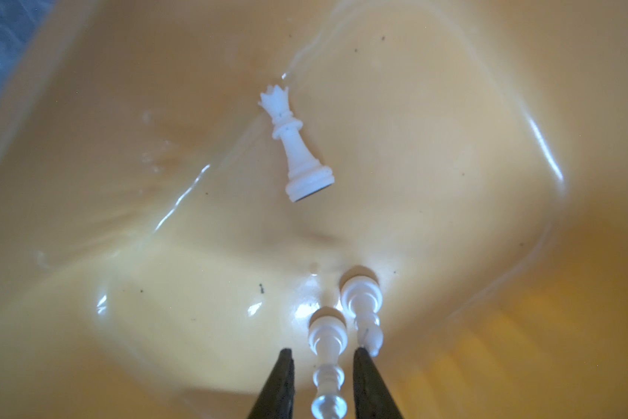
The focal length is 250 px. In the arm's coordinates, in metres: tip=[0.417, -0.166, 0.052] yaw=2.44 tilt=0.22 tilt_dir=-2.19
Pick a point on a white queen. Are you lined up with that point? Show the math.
White queen: pixel (295, 148)
Spot straight below the gripper: (323, 315)
Offset right in the picture ≈ -0.010 m
Offset up in the picture ≈ 0.074 m
Picture right, in the arm's axes = (cos(yaw), sin(yaw)) = (cos(2.44), sin(2.44)) = (-0.764, 0.645)
Picture up, in the arm's axes = (-sin(yaw), cos(yaw)) = (-0.645, -0.764)
Move = offset right × picture right + offset up × picture up = -0.010 × (-0.764, 0.645) + 0.074 × (-0.645, -0.764) = (-0.040, -0.063) m
Goal = tip + move = (0.417, -0.166) + (-0.040, -0.063) = (0.377, -0.229) m
Length of the move = √((-0.040)² + (-0.063)²) = 0.075 m
Lined up (within 0.02 m)? 0.075 ≥ 0.02, so no
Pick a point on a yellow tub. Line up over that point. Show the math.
Yellow tub: pixel (459, 155)
Spot straight below the gripper: (323, 315)
Offset right in the picture ≈ 0.059 m
Offset up in the picture ≈ 0.071 m
Picture right, in the arm's axes = (cos(yaw), sin(yaw)) = (cos(2.44), sin(2.44)) = (-0.764, 0.645)
Picture up, in the arm's axes = (-sin(yaw), cos(yaw)) = (-0.645, -0.764)
Move = offset right × picture right + offset up × picture up = 0.059 × (-0.764, 0.645) + 0.071 × (-0.645, -0.764) = (-0.091, -0.016) m
Goal = tip + move = (0.417, -0.166) + (-0.091, -0.016) = (0.326, -0.182) m
Length of the move = √((-0.091)² + (-0.016)²) = 0.092 m
Already lined up (within 0.02 m)? 0.092 ≥ 0.02, so no
